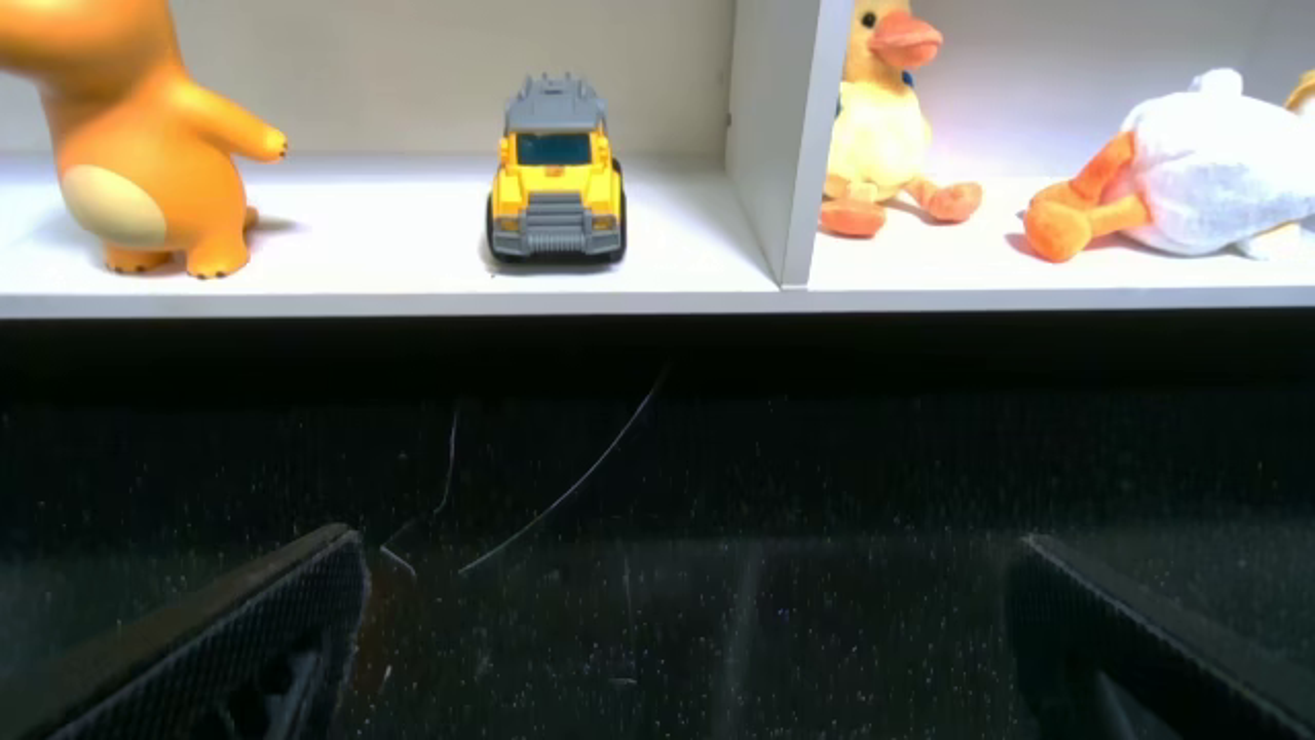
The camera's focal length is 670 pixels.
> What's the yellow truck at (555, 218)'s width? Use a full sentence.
The estimated width of the yellow truck at (555, 218) is 5.1 centimeters.
